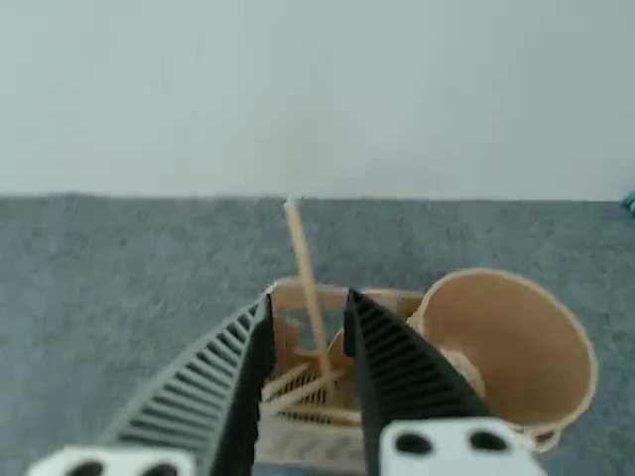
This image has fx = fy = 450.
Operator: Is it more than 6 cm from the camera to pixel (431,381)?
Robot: yes
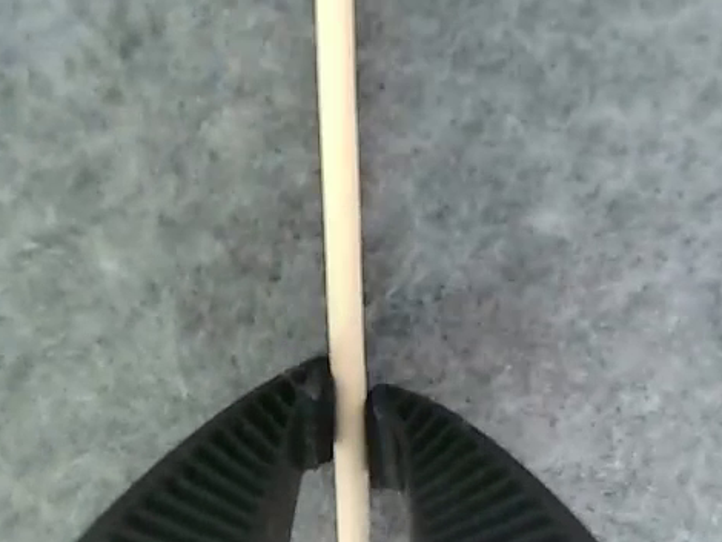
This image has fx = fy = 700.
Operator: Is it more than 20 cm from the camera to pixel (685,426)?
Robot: no
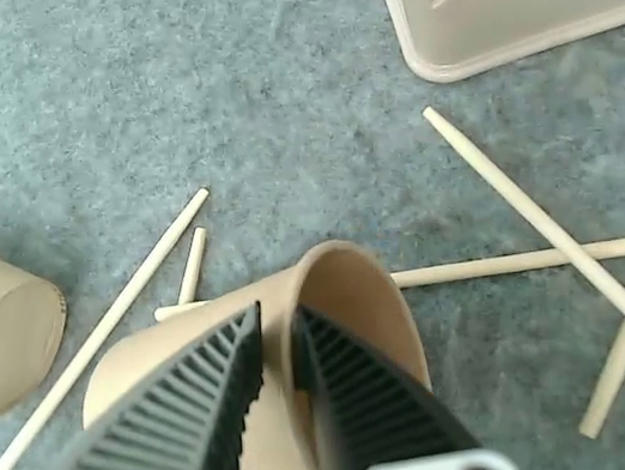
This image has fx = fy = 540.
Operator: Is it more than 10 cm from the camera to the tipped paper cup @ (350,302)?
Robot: yes
